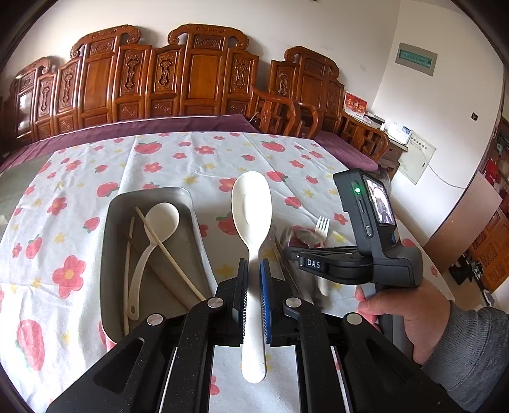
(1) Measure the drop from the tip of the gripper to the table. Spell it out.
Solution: one hundred seventeen millimetres
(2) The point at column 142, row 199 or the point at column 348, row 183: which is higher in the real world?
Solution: the point at column 348, row 183
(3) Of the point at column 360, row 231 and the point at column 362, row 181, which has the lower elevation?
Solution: the point at column 360, row 231
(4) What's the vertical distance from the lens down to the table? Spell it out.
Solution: two hundred twenty-nine millimetres
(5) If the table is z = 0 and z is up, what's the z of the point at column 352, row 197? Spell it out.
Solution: one hundred fifty-three millimetres
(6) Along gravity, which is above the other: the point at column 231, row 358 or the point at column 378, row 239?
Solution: the point at column 378, row 239
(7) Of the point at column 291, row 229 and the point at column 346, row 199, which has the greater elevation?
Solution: the point at column 346, row 199
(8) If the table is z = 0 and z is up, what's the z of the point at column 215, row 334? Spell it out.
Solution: one hundred forty-eight millimetres
